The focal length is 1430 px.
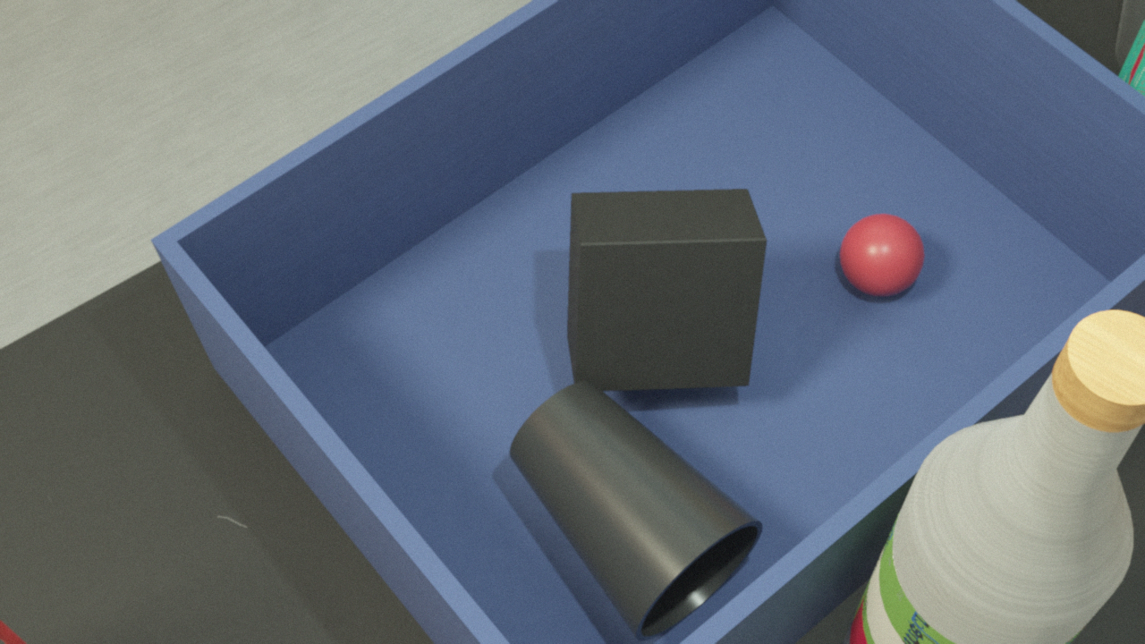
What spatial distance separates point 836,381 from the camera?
73.2 cm

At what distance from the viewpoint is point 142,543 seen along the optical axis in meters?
0.699

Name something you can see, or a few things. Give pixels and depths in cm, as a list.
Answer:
- ball (882, 255): 72.4 cm
- box (664, 288): 65.9 cm

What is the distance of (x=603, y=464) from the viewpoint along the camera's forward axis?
63.6 centimetres

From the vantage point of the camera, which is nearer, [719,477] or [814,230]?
[719,477]

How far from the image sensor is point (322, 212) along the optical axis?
702 mm

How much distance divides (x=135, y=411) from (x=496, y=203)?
0.221 metres

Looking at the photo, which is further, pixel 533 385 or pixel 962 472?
pixel 533 385

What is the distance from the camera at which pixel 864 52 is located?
815 millimetres

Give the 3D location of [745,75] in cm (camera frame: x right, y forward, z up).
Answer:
(10.1, 83.6, 14.4)

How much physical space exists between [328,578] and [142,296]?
0.197m

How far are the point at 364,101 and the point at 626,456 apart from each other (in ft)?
3.945

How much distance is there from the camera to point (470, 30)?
1.814 metres

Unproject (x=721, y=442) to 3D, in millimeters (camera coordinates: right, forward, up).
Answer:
(74, 716, -60)

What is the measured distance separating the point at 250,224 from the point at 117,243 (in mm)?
1059

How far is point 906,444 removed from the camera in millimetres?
713

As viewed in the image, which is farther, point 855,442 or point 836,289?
point 836,289

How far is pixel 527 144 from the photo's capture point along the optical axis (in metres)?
0.785
